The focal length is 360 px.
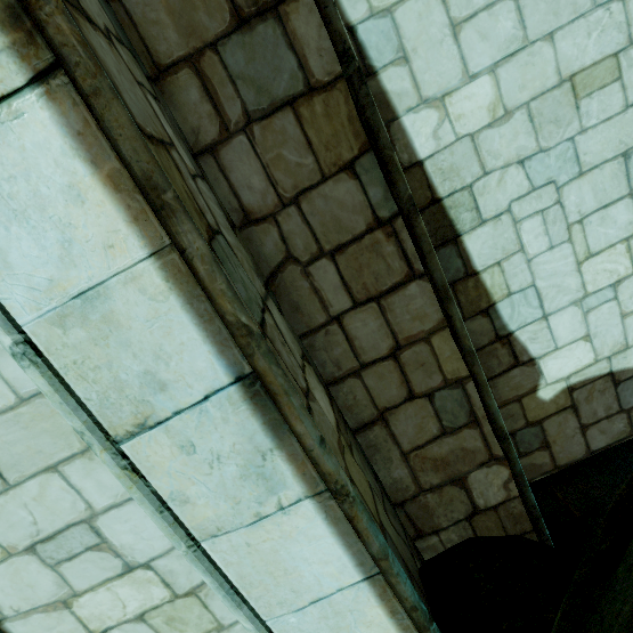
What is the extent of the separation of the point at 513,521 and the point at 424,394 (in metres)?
1.44

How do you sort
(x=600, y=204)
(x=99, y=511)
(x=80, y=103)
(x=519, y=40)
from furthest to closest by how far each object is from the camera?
(x=600, y=204) > (x=519, y=40) > (x=99, y=511) > (x=80, y=103)

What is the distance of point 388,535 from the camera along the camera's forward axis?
6.23 feet

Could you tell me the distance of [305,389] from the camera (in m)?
1.65

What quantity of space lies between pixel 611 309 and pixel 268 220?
312 cm

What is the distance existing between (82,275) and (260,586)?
144cm

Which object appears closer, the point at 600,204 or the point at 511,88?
the point at 511,88

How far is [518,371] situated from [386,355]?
1688 millimetres

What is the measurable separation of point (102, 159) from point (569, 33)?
3204mm

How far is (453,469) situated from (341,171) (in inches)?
88.3

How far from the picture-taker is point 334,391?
246 cm

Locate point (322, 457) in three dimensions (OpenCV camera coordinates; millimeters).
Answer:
(18, 512, 1342)

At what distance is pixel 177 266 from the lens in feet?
3.63

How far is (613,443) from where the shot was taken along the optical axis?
12.3ft

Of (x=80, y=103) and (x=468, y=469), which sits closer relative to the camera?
(x=80, y=103)

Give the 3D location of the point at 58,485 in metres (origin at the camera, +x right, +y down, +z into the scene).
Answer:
(-1.22, 0.79, 1.69)

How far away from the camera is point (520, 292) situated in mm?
3137

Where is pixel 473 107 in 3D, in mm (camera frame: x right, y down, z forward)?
(1129, -1508, 2647)

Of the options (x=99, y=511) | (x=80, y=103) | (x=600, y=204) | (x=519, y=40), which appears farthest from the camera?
(x=600, y=204)

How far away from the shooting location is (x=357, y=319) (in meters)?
2.31

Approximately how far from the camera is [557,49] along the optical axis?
2576 mm

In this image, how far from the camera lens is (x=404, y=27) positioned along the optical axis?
95.8 inches
